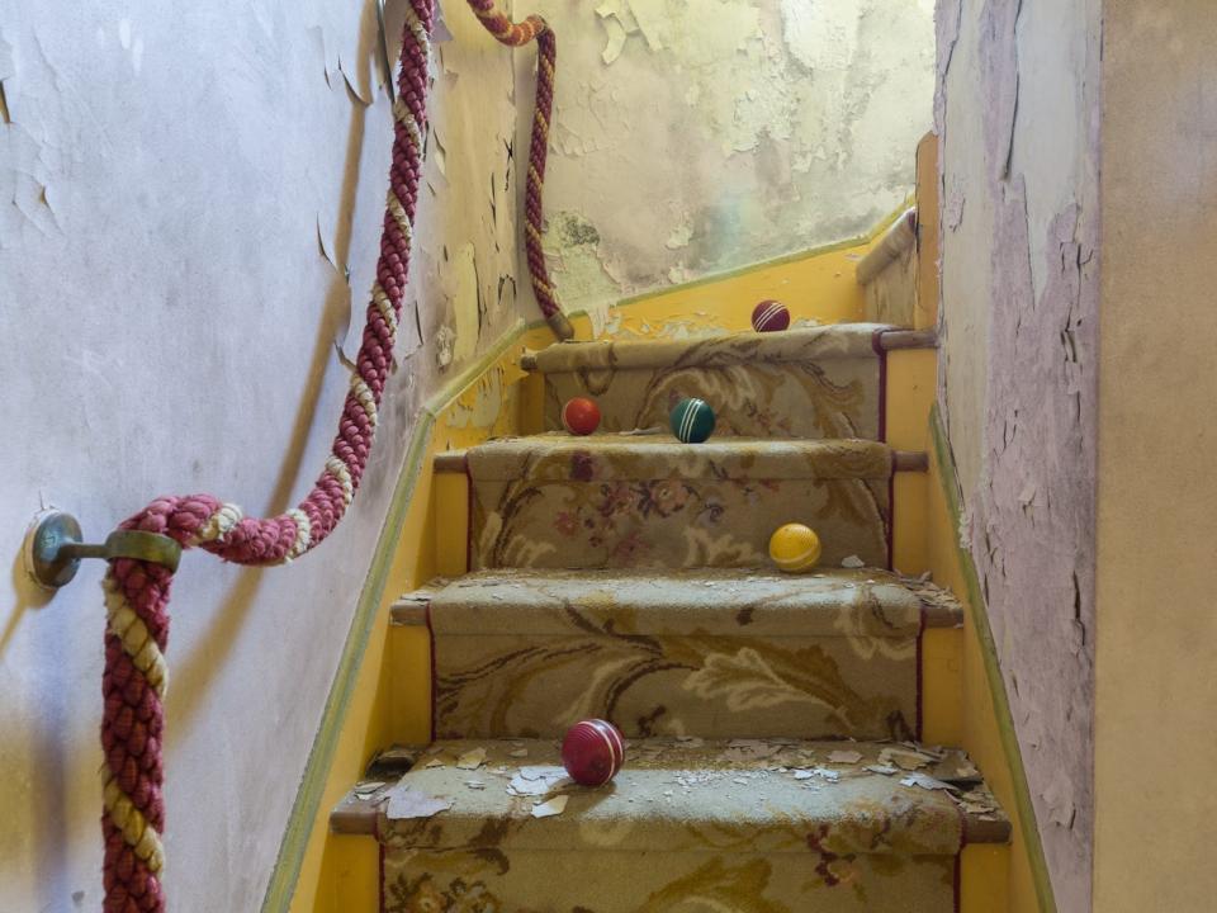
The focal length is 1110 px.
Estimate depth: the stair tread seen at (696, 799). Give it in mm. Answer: about 1275 millimetres
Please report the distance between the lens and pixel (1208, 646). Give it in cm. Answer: about 100.2 centimetres
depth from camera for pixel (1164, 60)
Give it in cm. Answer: about 99.2 centimetres
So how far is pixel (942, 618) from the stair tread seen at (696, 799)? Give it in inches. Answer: about 15.4 inches
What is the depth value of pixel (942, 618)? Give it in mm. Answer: about 1398 millimetres
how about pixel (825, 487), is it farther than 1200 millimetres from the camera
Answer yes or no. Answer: yes
